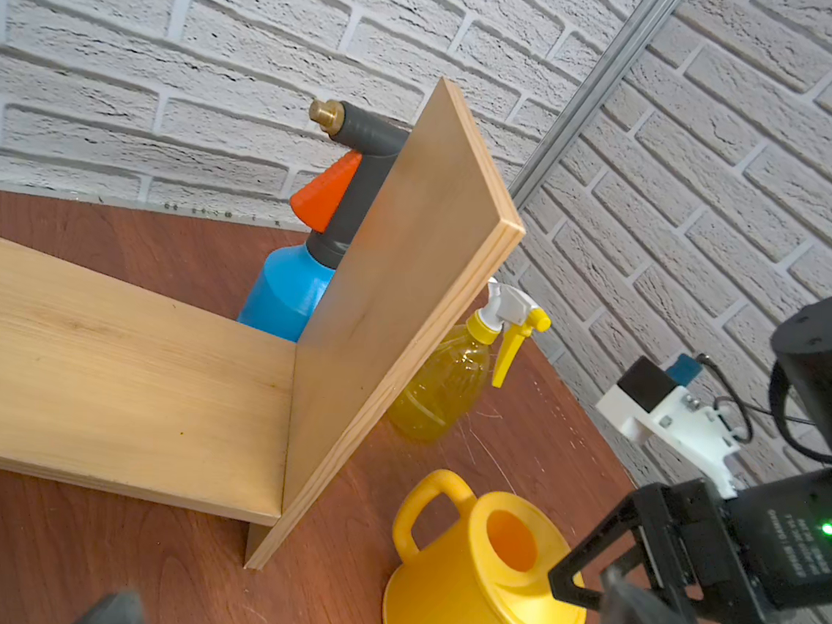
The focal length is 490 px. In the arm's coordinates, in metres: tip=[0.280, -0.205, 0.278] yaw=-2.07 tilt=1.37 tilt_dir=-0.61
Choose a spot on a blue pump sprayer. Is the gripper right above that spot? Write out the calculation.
Blue pump sprayer: at (294, 289)
Where the gripper would land: below the image
Error right in the image: about 0.005 m
Error up in the image: about 0.296 m
Image right, in the arm's axes = (cos(yaw), sin(yaw)) = (cos(-2.07), sin(-2.07)) = (-0.479, -0.878)
Image up, in the arm's axes = (-sin(yaw), cos(yaw)) = (0.878, -0.479)
Move = error right * image right + error up * image up = 0.005 * (-0.479, -0.878) + 0.296 * (0.878, -0.479) = (0.257, -0.146) m
Target = tip + move = (0.280, -0.205) + (0.257, -0.146) = (0.537, -0.351) m
Distance to move = sqrt(0.257^2 + (-0.146)^2) = 0.296 m
Lined up (within 0.02 m)? 0.296 >= 0.02, so no
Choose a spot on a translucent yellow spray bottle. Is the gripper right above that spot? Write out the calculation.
Translucent yellow spray bottle: at (444, 381)
Where the gripper would land: below the image
Error right in the image: about 0.168 m
Error up in the image: about 0.291 m
Image right, in the arm's axes = (cos(yaw), sin(yaw)) = (cos(-2.07), sin(-2.07)) = (-0.479, -0.878)
Image up, in the arm's axes = (-sin(yaw), cos(yaw)) = (0.878, -0.479)
Move = error right * image right + error up * image up = 0.168 * (-0.479, -0.878) + 0.291 * (0.878, -0.479) = (0.175, -0.287) m
Target = tip + move = (0.280, -0.205) + (0.175, -0.287) = (0.455, -0.492) m
Distance to move = sqrt(0.175^2 + (-0.287)^2) = 0.336 m
Lined up (within 0.02 m)? 0.336 >= 0.02, so no
